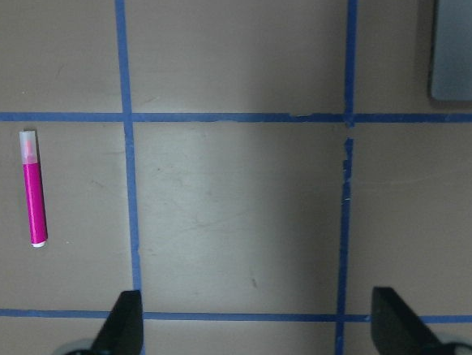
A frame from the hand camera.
The sideways correction needed to align the end effector with the pen is 228 mm to the left.
The fingertips would draw even with the pen after a forward move of 261 mm.
